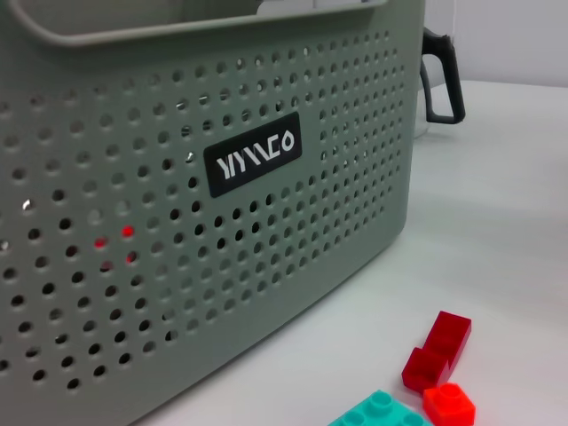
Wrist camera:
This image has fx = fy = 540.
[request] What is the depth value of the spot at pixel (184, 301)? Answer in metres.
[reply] 0.223 metres.
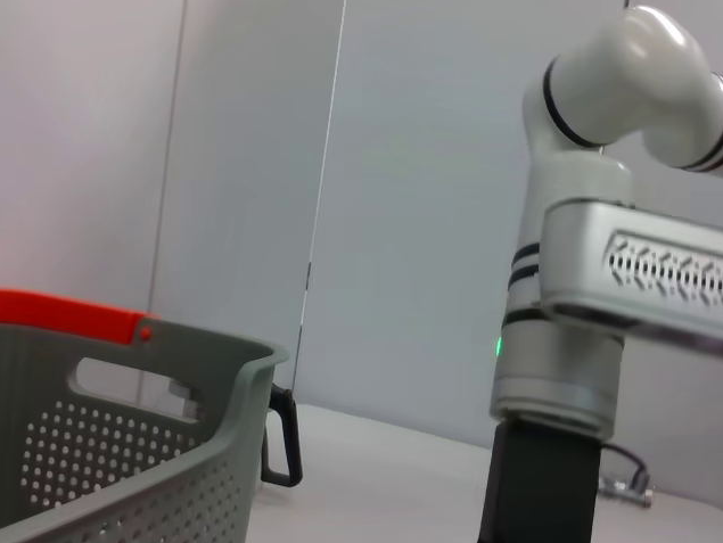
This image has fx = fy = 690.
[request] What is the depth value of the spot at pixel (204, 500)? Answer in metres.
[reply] 0.343 metres.
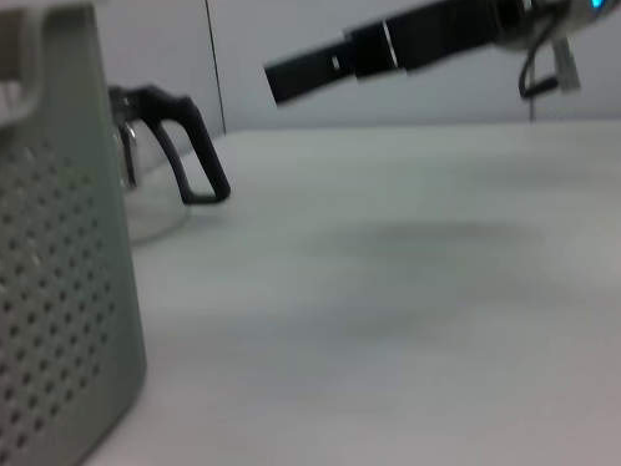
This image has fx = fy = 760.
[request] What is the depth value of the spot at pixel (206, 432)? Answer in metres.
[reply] 0.345 metres.
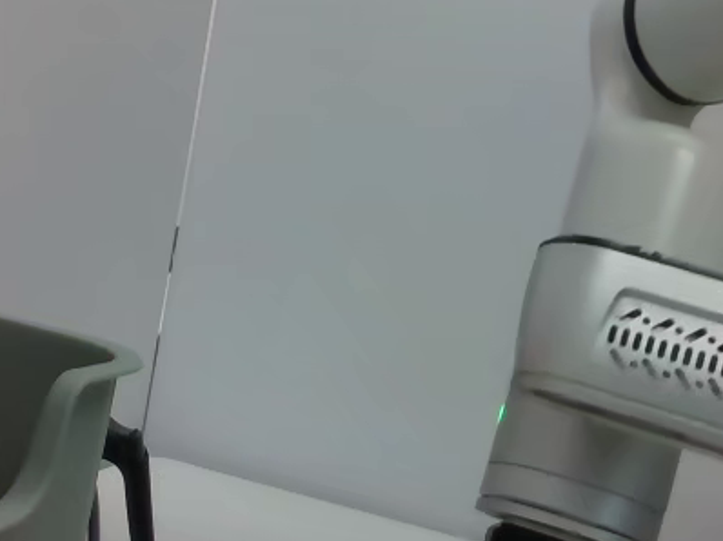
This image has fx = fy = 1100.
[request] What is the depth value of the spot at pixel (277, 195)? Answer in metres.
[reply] 0.987 metres.
